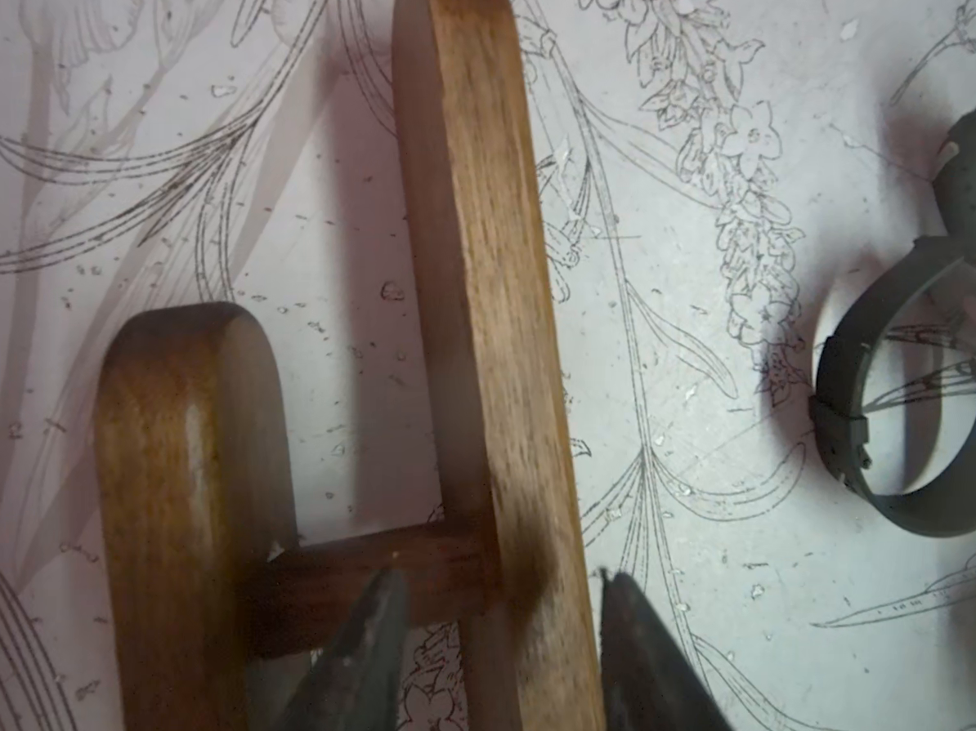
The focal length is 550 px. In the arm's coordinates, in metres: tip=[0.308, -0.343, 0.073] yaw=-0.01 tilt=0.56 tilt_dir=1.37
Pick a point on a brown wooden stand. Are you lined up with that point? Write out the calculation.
Brown wooden stand: at (191, 432)
Going straight down, the gripper lands at: (499, 571)
Gap right in the picture ≈ -0.058 m
Gap up in the picture ≈ 0.026 m
Picture right, in the arm's axes = (cos(yaw), sin(yaw)) = (cos(-0.01), sin(-0.01)) = (1.000, -0.010)
Picture up, in the arm's axes = (-sin(yaw), cos(yaw)) = (0.010, 1.000)
Move = gap right * picture right + gap up * picture up = -0.058 * (1.000, -0.010) + 0.026 * (0.010, 1.000) = (-0.058, 0.027) m
Target = tip + move = (0.308, -0.343) + (-0.058, 0.027) = (0.250, -0.316) m
Length of the move = sqrt((-0.058)^2 + 0.027^2) = 0.064 m
Lined up (within 0.02 m)? 0.064 >= 0.02, so no
